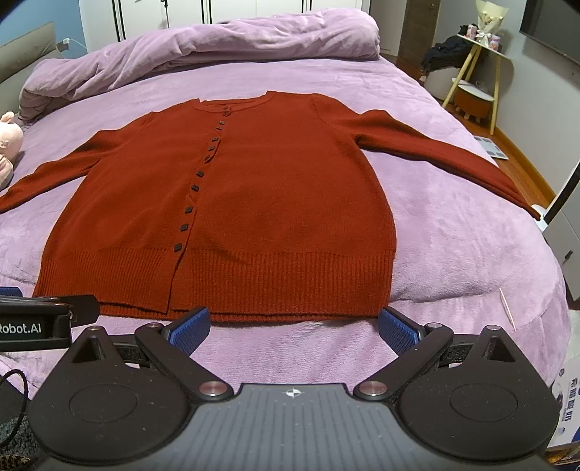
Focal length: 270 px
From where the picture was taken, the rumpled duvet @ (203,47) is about 0.727 meters away.
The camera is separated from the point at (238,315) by 0.248 meters.
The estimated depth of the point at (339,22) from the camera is 0.736 meters.
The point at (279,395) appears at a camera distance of 0.054 meters.
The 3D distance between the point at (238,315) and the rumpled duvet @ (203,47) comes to 0.941 meters.
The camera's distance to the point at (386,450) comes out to 0.036 meters.
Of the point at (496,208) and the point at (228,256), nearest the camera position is the point at (228,256).
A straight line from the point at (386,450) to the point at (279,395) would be 0.027 meters long.
